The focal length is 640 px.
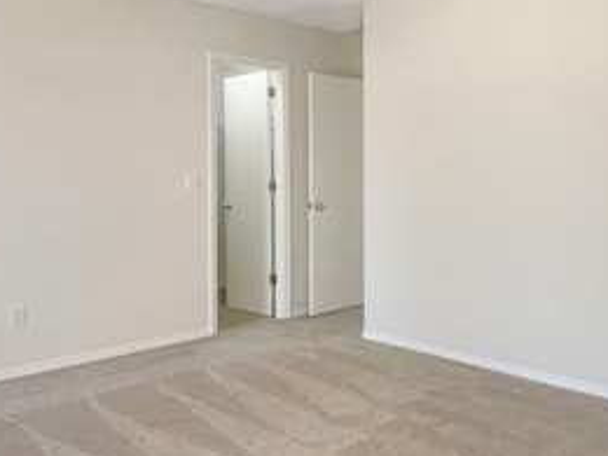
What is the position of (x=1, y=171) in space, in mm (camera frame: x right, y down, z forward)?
(-1688, -305, 4111)

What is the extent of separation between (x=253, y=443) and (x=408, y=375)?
48.6 inches

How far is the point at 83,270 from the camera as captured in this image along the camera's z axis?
174 inches

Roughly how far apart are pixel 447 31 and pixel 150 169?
87.0 inches

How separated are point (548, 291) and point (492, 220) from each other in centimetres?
57

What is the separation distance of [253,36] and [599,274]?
321 cm

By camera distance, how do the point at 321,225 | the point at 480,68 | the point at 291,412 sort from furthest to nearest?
the point at 321,225 > the point at 480,68 > the point at 291,412

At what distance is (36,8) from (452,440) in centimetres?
344

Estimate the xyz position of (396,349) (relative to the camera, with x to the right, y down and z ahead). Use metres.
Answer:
(0.67, 0.86, 4.39)

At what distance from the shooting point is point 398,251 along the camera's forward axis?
451 centimetres

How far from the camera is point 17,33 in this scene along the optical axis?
4.14 metres

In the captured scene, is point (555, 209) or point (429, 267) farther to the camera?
point (429, 267)

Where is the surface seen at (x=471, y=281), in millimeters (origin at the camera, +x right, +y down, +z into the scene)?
(1101, 354, 4006)

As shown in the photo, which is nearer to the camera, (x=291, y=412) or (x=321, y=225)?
(x=291, y=412)

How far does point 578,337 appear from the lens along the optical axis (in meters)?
3.39

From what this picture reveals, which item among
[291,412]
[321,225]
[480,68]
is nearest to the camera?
[291,412]

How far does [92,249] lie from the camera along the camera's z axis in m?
4.46

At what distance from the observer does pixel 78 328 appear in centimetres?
442

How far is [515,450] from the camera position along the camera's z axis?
2669 mm

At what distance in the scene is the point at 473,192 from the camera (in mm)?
3966

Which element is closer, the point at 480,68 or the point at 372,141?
the point at 480,68

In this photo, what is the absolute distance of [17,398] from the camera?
3.75m

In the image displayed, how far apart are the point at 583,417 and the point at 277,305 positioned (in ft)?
9.99
